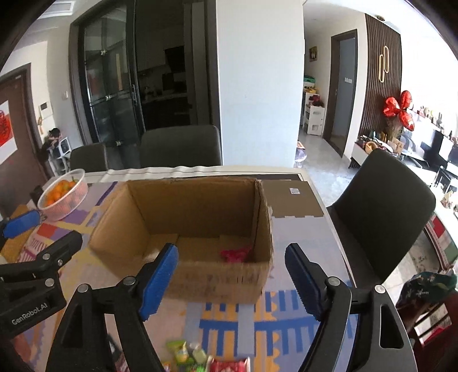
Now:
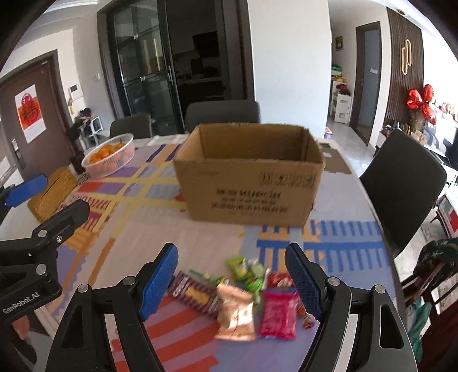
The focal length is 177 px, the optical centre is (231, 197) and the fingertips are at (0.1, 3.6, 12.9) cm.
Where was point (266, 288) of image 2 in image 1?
out of view
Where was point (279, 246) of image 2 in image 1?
[225, 328]
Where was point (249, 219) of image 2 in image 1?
[190, 297]
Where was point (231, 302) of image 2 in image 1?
out of view
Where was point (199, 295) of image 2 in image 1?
out of view
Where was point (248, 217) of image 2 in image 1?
[189, 295]
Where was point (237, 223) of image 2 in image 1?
[179, 299]
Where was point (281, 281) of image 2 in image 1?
[223, 370]
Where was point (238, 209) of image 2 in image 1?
[178, 287]
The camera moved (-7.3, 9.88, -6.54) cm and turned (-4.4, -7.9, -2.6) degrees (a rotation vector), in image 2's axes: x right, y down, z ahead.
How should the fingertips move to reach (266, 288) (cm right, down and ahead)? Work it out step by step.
Same point in image 1: out of view, so can't triangulate
Depth ≈ 23.9 cm
Right of the camera ≈ 5.3 cm
Down from the camera ≈ 13.8 cm
From the fingertips = (right, down, depth) - fingertips = (5.3, 13.8, 23.9) - (0.1, 3.6, 12.9) = (5.2, 10.2, 11.0) cm
Between the fingers? no
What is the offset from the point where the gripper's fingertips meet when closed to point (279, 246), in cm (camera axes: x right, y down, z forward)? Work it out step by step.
Same point in image 1: (225, 328)
Lens distortion: too large to triangulate
Depth ≈ 30.1 cm
Right of the camera ≈ 8.7 cm
Down from the camera ≈ 9.0 cm
From the fingertips = (right, down, depth) - fingertips = (8.7, 9.0, 30.1) - (0.1, 3.6, 12.9) = (8.6, 5.4, 17.2) cm
Between the fingers? no
